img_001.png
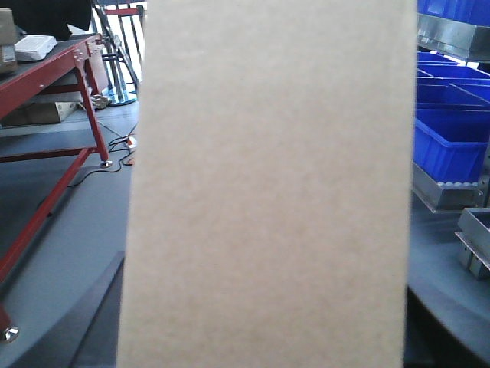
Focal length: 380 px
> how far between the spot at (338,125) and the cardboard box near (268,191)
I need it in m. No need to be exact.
Somewhere around 0.02 metres.
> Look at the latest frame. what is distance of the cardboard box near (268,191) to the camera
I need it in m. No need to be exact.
Roughly 0.07 metres from the viewpoint.
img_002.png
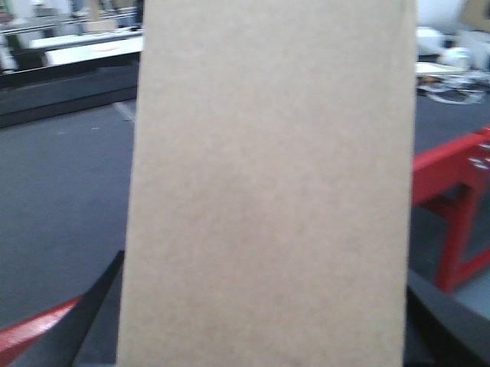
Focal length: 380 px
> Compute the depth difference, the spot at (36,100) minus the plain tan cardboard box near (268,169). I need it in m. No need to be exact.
The spot at (36,100) is 1.07 metres farther back.
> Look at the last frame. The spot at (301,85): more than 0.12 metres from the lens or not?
nope
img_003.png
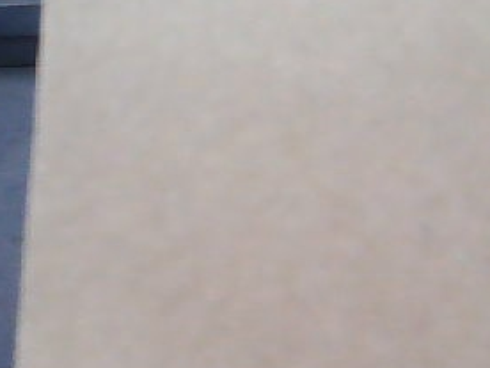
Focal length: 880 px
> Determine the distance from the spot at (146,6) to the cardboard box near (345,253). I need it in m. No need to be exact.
About 0.03 metres, straight-line.
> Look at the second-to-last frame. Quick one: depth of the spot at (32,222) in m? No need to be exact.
I'd estimate 0.68 metres.
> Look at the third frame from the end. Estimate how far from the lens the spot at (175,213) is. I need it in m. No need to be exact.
0.07 metres or so.
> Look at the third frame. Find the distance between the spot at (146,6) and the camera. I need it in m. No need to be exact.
Looks like 0.08 metres.
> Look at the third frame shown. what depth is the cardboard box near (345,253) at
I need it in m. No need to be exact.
0.08 metres.
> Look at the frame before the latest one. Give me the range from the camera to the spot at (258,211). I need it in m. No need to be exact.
Its depth is about 0.07 metres.
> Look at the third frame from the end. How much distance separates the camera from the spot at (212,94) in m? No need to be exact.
Its depth is about 0.07 metres.
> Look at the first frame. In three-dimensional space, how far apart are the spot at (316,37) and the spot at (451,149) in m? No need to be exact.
It comes to 1.44 metres.
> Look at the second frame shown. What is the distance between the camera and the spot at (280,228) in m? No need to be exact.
It's about 0.07 metres away.
